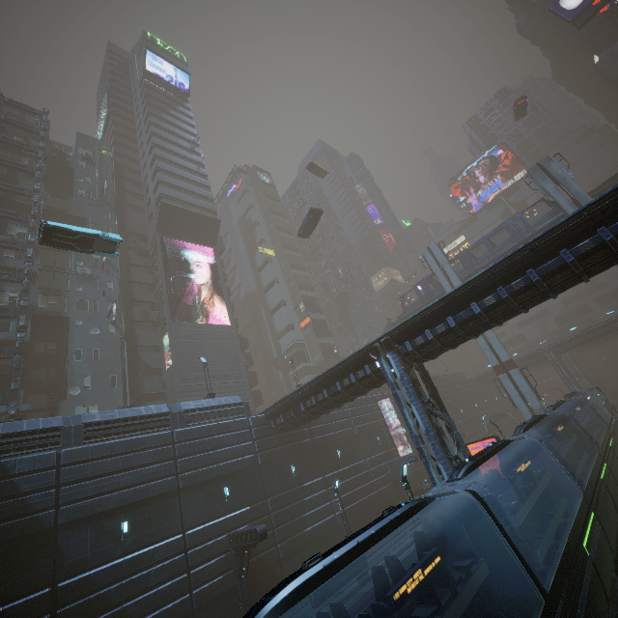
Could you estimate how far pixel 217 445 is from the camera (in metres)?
22.2

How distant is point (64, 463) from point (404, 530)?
25398 mm

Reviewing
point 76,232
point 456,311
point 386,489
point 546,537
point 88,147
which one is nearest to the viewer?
point 546,537

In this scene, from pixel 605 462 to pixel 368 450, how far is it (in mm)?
18361

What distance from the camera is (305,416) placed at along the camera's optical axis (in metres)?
23.5

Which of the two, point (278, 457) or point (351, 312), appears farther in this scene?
point (351, 312)

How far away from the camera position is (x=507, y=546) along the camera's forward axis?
826 centimetres

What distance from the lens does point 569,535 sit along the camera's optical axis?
10477 millimetres

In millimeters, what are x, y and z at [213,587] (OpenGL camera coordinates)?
(-5473, -16031, -17781)

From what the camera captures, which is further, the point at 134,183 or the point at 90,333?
the point at 134,183

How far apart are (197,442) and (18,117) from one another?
51.5 metres

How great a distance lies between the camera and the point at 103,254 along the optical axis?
21.6m

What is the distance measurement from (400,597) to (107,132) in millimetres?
75997

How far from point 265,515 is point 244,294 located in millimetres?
60764

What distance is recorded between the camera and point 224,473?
21.5 m

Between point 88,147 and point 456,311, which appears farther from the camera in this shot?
point 88,147

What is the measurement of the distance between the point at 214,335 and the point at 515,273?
115ft

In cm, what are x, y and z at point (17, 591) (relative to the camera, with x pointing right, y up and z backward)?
(-1282, -1244, -1361)

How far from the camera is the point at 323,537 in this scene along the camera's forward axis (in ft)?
77.9

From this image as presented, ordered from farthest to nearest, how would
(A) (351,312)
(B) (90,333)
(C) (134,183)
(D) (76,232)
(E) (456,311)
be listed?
(A) (351,312) > (C) (134,183) > (B) (90,333) > (D) (76,232) > (E) (456,311)

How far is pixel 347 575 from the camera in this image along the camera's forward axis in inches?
292

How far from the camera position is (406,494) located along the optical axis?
1251 inches

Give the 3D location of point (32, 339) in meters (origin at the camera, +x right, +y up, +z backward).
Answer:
(-29.69, -3.26, -33.16)
